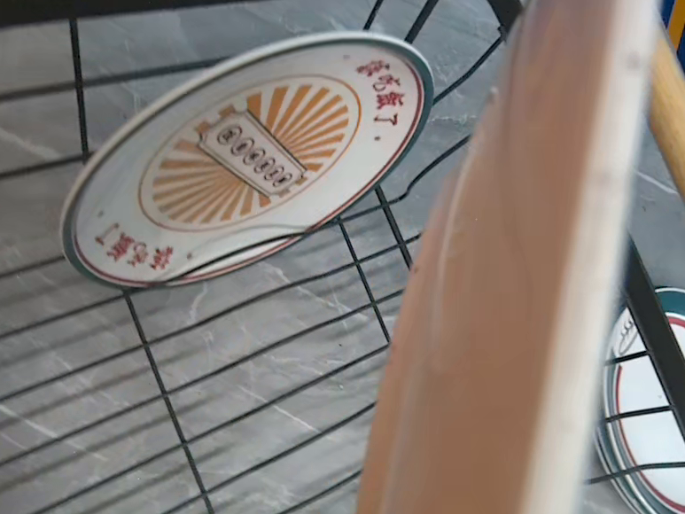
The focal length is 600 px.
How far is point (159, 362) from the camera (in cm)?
33.0
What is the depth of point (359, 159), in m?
0.328
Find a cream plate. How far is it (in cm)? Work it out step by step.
Pixel: (246, 159)
Edge pixels: (71, 260), (421, 58)
Size in the image = √((421 - 71)² + (260 - 58)²) = 404 px
Real size ≈ 17.1 cm
Distance from the camera = focal length × real size / size in the image = 600 × 17.1 / 404 = 25.4 cm
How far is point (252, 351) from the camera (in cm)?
35.2
